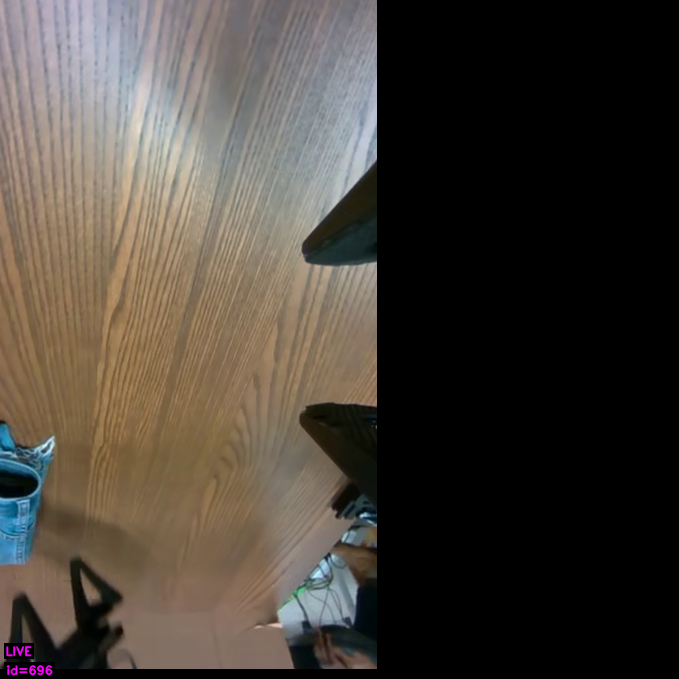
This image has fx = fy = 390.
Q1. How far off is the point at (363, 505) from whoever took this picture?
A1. Close to 54.6 cm.

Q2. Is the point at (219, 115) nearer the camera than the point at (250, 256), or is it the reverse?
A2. Closer: the point at (219, 115)

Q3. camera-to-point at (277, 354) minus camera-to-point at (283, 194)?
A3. 9.6 cm.

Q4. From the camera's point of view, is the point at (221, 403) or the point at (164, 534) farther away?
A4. The point at (164, 534) is more distant.

